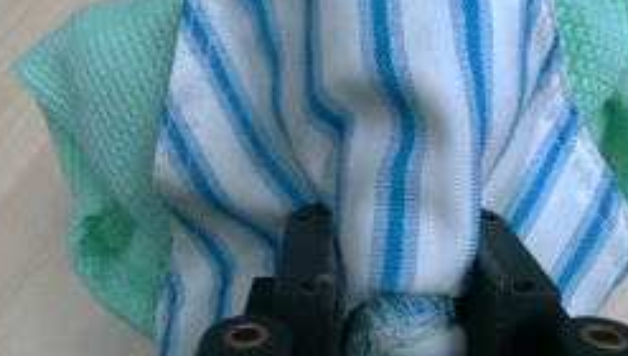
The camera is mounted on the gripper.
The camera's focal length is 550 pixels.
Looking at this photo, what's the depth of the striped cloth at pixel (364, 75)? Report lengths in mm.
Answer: 85 millimeters.
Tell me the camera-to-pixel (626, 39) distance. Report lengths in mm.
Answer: 111 millimeters.
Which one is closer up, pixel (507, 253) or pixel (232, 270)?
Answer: Pixel (507, 253).
